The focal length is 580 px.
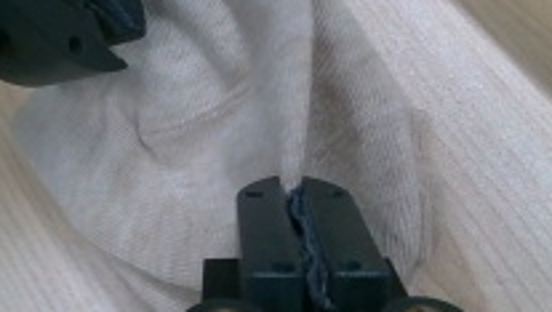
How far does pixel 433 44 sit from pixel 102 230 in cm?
9.7

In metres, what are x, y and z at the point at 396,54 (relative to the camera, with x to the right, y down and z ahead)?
(0.031, -0.026, 0.154)

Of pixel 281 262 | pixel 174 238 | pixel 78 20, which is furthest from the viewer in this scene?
pixel 174 238

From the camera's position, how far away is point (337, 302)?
64mm

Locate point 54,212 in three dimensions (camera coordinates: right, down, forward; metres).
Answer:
(-0.058, 0.015, 0.148)

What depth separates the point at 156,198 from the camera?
0.449 feet

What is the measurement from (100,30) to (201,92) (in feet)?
0.134

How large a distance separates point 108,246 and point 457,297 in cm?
8.3

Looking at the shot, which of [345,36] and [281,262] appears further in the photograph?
[345,36]

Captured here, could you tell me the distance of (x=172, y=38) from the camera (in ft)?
0.470

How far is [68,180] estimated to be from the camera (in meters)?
0.146

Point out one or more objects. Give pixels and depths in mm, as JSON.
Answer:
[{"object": "cloth", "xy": [209, 132], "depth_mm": 138}]

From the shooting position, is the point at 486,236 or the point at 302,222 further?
the point at 486,236

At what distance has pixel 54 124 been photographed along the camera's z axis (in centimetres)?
15.2

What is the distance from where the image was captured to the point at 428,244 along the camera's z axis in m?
0.136

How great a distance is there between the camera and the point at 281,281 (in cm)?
6.4

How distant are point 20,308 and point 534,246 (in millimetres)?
125

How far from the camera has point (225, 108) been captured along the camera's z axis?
0.137 meters
